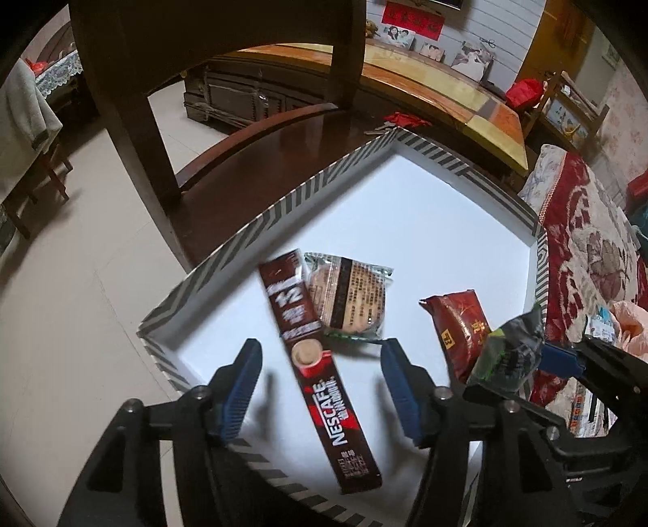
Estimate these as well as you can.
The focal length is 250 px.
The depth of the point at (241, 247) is 15.6 cm.
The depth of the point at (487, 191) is 22.8 cm.
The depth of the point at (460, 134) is 39.6 cm.
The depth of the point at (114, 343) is 52.3 cm.
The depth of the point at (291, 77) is 55.1 cm.
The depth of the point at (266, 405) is 13.3 cm.
